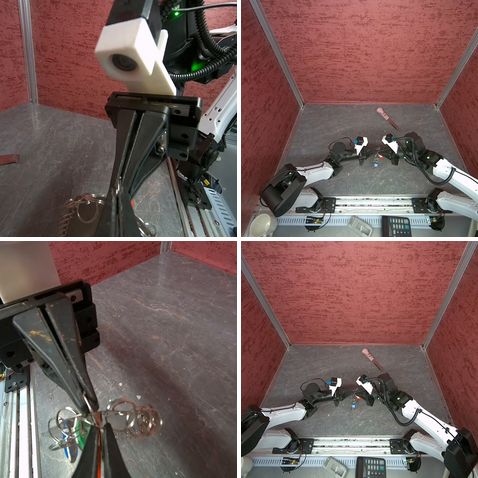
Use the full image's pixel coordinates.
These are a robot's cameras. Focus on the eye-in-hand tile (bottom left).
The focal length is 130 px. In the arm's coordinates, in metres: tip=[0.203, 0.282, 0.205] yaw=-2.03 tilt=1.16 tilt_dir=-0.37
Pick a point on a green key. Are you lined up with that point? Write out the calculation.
Green key: at (81, 432)
Going straight down, the gripper lands at: (120, 456)
Gap right in the image ≈ -0.048 m
Gap up in the image ≈ 0.023 m
Image right, in the arm's axes = (cos(yaw), sin(yaw)) = (cos(-2.03), sin(-2.03)) = (-0.443, -0.896)
Image up, in the arm's axes = (-sin(yaw), cos(yaw)) = (0.896, -0.443)
Move = gap right · image right + gap up · image up = -0.048 · (-0.443, -0.896) + 0.023 · (0.896, -0.443) = (0.042, 0.033) m
New position = tip + move = (0.203, 0.282) + (0.042, 0.033) = (0.245, 0.315) m
Length of the move = √(0.042² + 0.033²) = 0.053 m
Lined up (within 0.02 m)? 0.053 ≥ 0.02, so no
